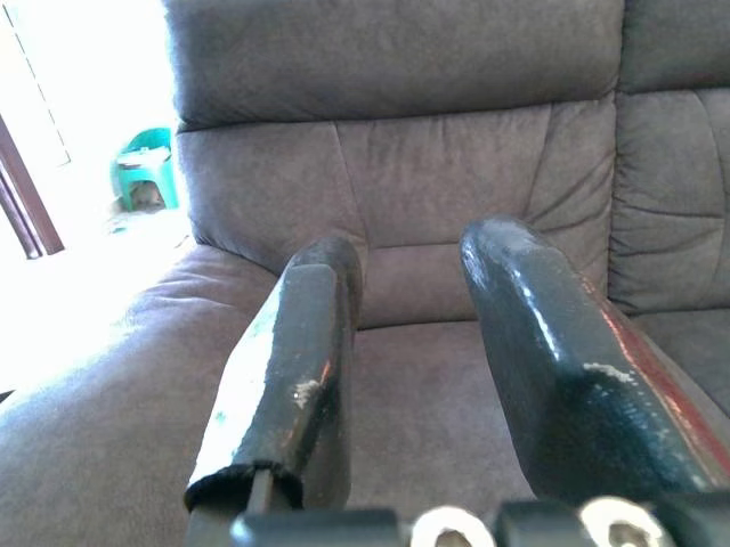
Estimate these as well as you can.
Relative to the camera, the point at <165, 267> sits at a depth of 68.6 cm.
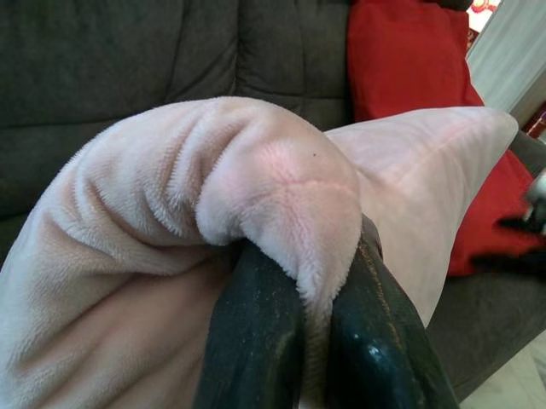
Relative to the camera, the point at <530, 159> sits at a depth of 83.6 cm.
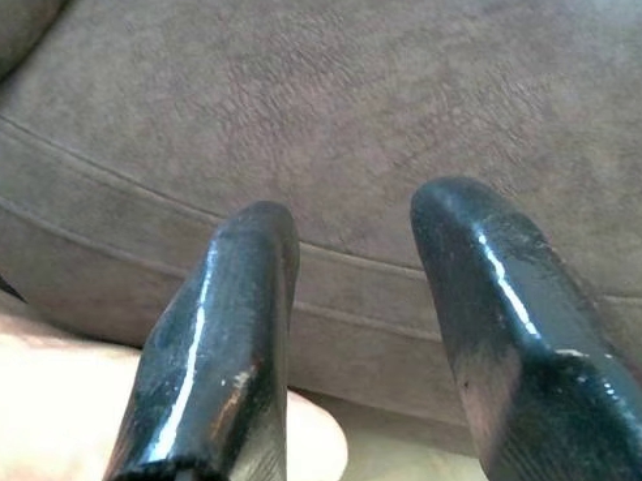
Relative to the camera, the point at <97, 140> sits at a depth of 24.8 cm.
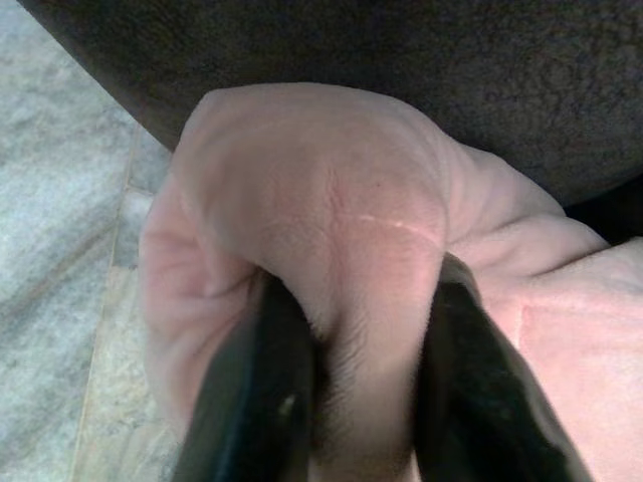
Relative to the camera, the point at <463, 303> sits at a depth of 6.2 cm.
